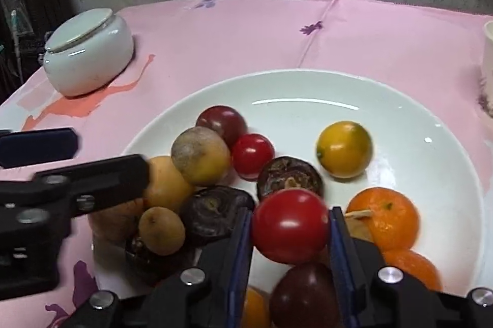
### The white lidded jar lands on which side, right or left, if the image is flipped side-to-side? Return JSON.
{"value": "right"}

### Would shoving the white lidded jar rightward bring it closer to the middle of the picture? Return JSON.
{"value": "yes"}

### In a smallest-to-largest lineup, would putting the white lidded jar before the round yellow-brown fruit at 200,155 be a mistake? Return JSON.
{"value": "yes"}

### With one ping from a sonar on the camera, would it pick up the echo off the white lidded jar before the one off the round yellow-brown fruit at 200,155? Return JSON.
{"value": "no"}

### If the red tomato at 290,232 were laid flat and centered on top of the white lidded jar, would it overhang the edges? Return JSON.
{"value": "no"}

